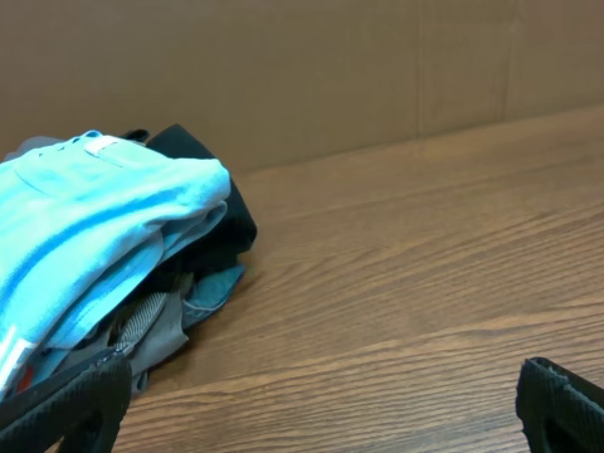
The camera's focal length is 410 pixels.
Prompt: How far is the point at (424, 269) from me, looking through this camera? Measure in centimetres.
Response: 36.6

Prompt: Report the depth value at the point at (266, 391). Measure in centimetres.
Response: 28.8

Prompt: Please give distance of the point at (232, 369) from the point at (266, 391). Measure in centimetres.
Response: 3.7

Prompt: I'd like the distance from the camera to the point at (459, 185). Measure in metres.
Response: 0.482

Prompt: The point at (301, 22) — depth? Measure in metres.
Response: 0.516

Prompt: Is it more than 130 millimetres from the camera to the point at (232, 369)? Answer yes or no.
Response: Yes.

